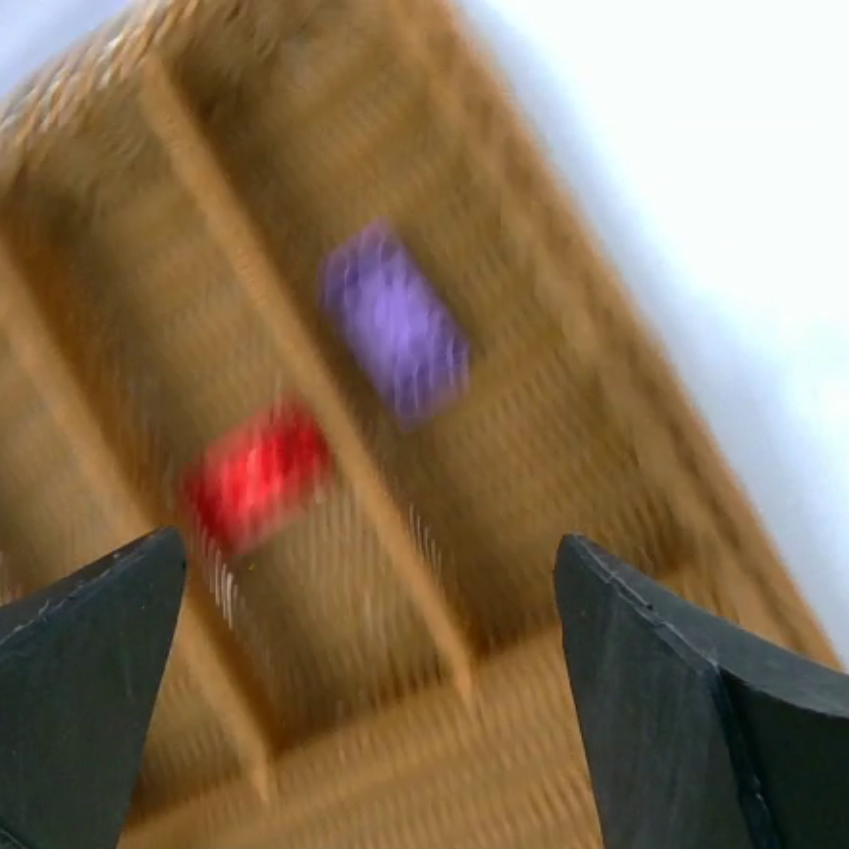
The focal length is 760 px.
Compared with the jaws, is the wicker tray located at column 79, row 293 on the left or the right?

Left

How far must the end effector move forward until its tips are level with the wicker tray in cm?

Approx. 18.1 centimeters

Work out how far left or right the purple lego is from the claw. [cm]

Right: 0.6 centimeters

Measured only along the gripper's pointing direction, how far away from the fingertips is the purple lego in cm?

Approx. 14.3 centimeters

